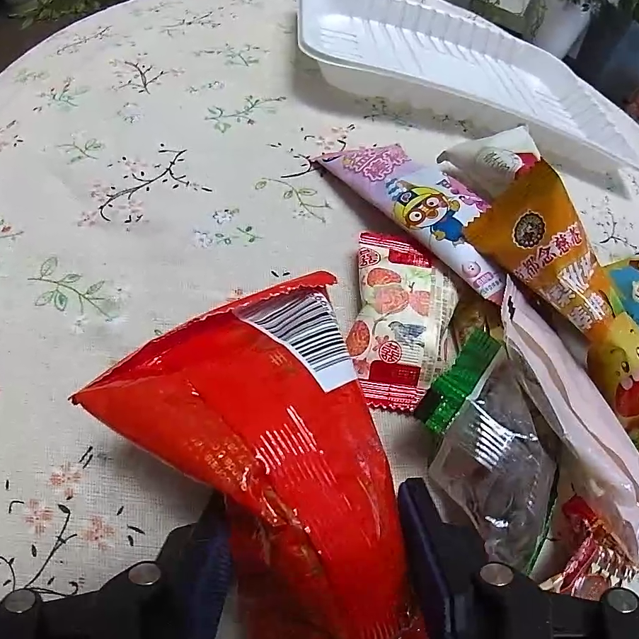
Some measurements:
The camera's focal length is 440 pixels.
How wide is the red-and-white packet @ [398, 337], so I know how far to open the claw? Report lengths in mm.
Somewhere near 33mm.
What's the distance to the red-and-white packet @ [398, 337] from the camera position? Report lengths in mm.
It's roughly 151mm from the lens.
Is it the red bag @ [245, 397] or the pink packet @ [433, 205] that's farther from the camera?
The more distant is the pink packet.
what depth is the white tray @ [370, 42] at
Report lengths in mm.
265mm.
